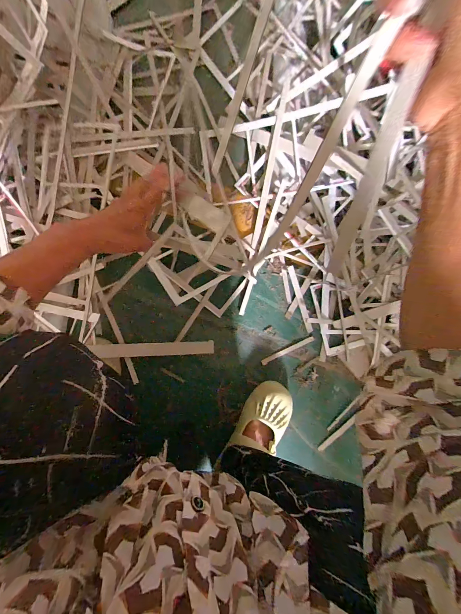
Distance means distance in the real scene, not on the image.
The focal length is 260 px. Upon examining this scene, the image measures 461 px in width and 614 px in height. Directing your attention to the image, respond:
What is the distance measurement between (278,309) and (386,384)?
349mm

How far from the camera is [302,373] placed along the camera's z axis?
1.925 feet

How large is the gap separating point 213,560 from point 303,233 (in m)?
0.532

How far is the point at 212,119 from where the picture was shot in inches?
21.53

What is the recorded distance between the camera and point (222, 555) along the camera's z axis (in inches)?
7.32

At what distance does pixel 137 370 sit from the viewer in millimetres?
527

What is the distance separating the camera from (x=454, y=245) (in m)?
0.194

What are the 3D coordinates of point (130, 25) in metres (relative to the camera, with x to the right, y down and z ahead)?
(-0.205, -0.576, 0.530)

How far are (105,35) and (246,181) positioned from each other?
36.8 cm

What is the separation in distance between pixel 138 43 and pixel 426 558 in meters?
0.821

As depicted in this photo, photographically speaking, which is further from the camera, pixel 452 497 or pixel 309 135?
pixel 309 135

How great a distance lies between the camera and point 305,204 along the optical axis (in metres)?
0.567

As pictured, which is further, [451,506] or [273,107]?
[273,107]

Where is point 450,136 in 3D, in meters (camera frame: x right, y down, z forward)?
(0.143, -0.110, 0.168)

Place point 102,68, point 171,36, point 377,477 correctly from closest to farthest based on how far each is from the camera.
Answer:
point 377,477 → point 102,68 → point 171,36

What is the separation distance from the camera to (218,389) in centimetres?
56.2

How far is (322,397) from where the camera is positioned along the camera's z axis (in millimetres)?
588

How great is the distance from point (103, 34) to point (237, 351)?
66.4 cm

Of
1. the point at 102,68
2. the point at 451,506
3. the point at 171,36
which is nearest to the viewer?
the point at 451,506

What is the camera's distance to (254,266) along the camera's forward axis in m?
0.554

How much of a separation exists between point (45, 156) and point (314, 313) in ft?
1.975

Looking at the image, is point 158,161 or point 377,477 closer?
point 377,477

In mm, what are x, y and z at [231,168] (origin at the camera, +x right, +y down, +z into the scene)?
(3, -298, 558)
